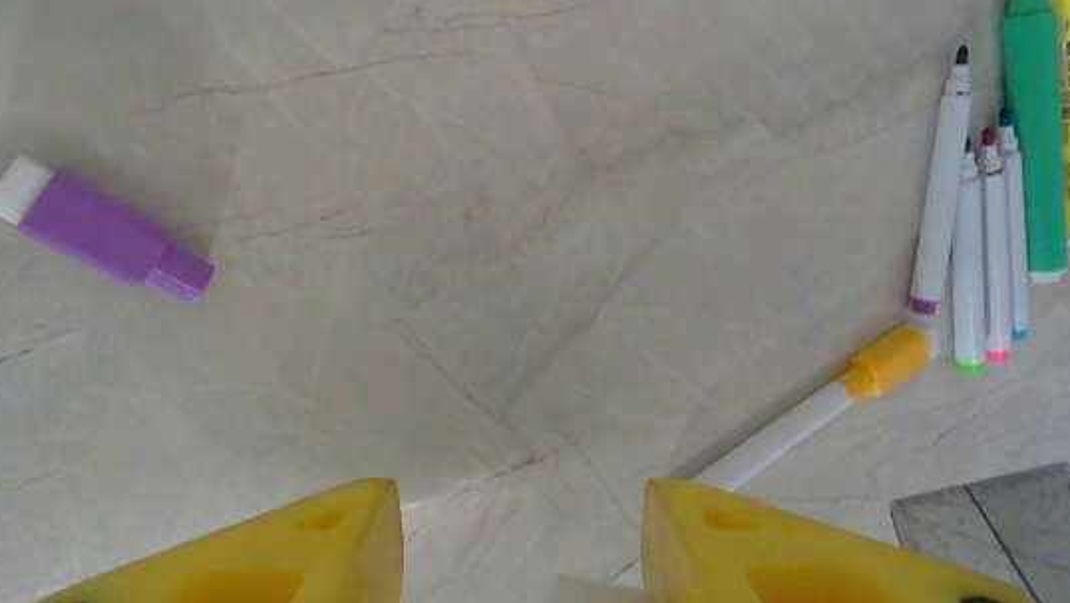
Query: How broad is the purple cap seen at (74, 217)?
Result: The true width of the purple cap seen at (74, 217) is 0.5 inches.
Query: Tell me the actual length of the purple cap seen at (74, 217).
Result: The maximum extent of the purple cap seen at (74, 217) is roughly 1.4 inches.
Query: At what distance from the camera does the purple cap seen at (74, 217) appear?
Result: In camera coordinates, the purple cap seen at (74, 217) has a depth of 5.7 inches.
